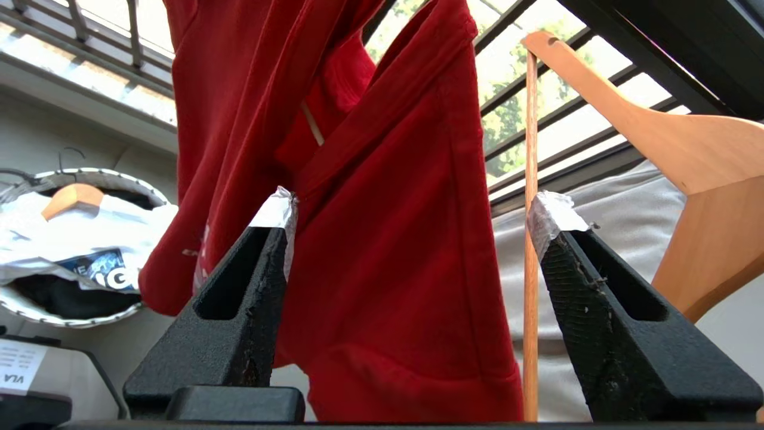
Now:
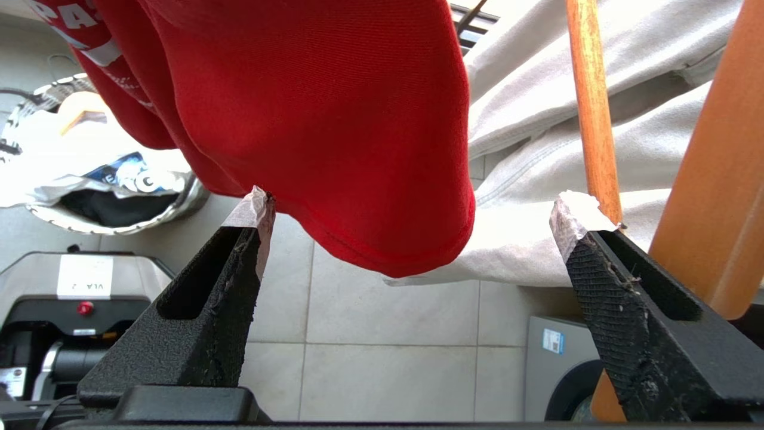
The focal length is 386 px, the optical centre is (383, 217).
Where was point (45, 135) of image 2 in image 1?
[29, 217]
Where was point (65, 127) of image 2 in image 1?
[53, 212]
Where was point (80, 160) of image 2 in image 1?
[56, 246]
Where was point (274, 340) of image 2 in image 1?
out of view
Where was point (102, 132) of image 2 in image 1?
[87, 225]
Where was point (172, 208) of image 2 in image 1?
[135, 308]
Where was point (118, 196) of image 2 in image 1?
[82, 287]
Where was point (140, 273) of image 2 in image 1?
[71, 370]
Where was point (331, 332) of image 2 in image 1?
out of view
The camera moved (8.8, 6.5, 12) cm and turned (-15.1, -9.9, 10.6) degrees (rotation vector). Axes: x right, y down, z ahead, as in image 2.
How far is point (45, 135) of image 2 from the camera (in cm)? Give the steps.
Match in image 1: (29, 217)
Lens distortion: small
Without the rotation = (29, 217) rotated by (15.1, 9.9, -10.6) degrees = (129, 173)
Parallax in x = 129 - 45 = 84 px
Pixels from centre = 129 - 383 = -254 px
Depth = (focal length × move right - pixels from centre × move ahead) / parallax = (386 × 8.8 - (-254) × 12) / 84 = (3396.8 - (-3048)) / 84 = 6444.8 / 84 = 76.7 cm
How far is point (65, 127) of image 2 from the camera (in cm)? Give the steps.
Match in image 1: (53, 212)
Lens distortion: small
Without the rotation = (53, 212) rotated by (15.1, 9.9, -10.6) degrees = (145, 165)
Parallax in x = 145 - 65 = 80 px
Pixels from centre = 145 - 383 = -238 px
Depth = (focal length × move right - pixels from centre × move ahead) / parallax = (386 × 8.8 - (-238) × 12) / 80 = (3396.8 - (-2856)) / 80 = 6252.8 / 80 = 78.2 cm
